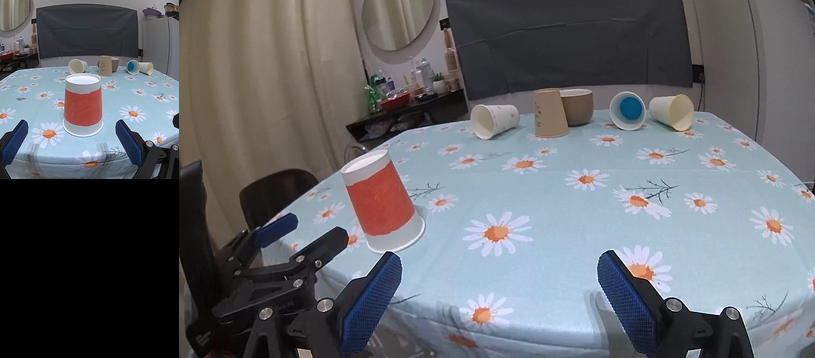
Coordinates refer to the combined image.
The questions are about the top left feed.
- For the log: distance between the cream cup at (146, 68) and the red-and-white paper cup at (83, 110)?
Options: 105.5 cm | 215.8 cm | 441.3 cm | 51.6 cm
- 51.6 cm
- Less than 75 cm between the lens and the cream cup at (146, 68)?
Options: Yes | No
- Yes
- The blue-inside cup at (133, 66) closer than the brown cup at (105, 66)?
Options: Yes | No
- No
